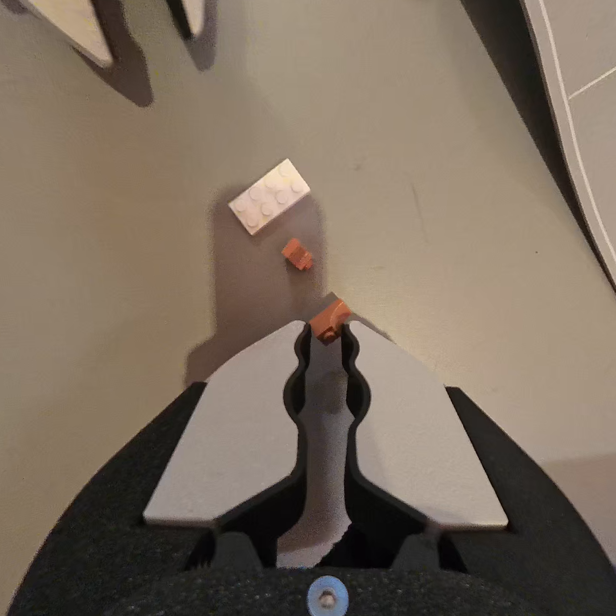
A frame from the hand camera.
<question>Estimate how far from the lens the spot at pixel [436, 365] is. No need to be exact. Answer in a sentence.</question>
<answer>The distance from the camera to the spot at pixel [436, 365] comes out to 0.16 m.</answer>
<question>How far away from the viewer does the spot at pixel [360, 552] sit? No need to be exact. Answer in a sentence.</question>
<answer>From where the picture was taken, the spot at pixel [360, 552] is about 0.16 m away.</answer>
<question>Can you tell how far the spot at pixel [553, 78] is from the camera? No need to be exact. Answer in a sentence.</question>
<answer>The photo places the spot at pixel [553, 78] at a depth of 0.14 m.</answer>
<question>How far does the spot at pixel [553, 88] lie from the point of view of this shot? No need to be exact. Answer in a sentence.</question>
<answer>The spot at pixel [553, 88] lies at roughly 0.14 m from the camera.</answer>
<question>What's the distance to the spot at pixel [154, 227] from the camera position? No need to be exact. Answer in a sentence.</question>
<answer>Along the camera's viewing axis, the spot at pixel [154, 227] is 0.17 m out.</answer>
<question>I want to know how far the spot at pixel [240, 102] is from the camera. No need to be exact. Answer in a sentence.</question>
<answer>Measured from the camera, the spot at pixel [240, 102] is 0.17 m away.</answer>
<question>How far back from the lens is the spot at pixel [222, 210]? No need to be exact. Answer in a sentence.</question>
<answer>Measured from the camera, the spot at pixel [222, 210] is 0.17 m away.</answer>
